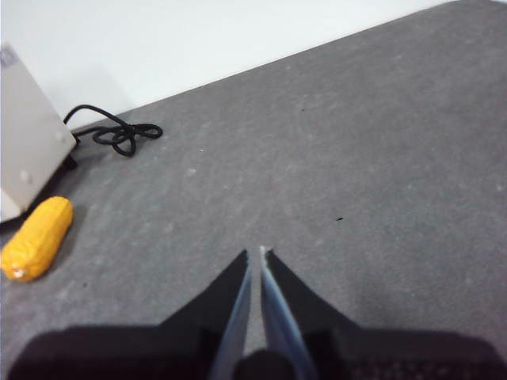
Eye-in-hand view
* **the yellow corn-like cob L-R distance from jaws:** left by 9.1 in
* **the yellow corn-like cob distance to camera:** 14.2 in
